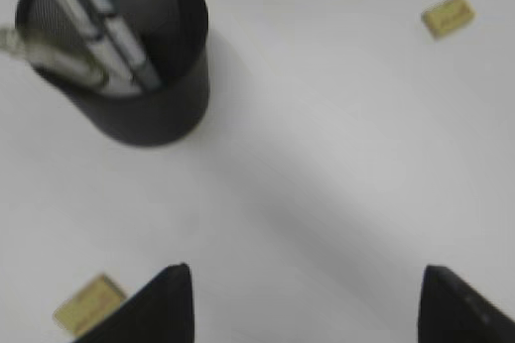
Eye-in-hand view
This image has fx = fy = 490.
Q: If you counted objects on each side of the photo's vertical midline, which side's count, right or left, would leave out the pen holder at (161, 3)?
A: right
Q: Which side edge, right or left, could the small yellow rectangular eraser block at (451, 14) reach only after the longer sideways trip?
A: left
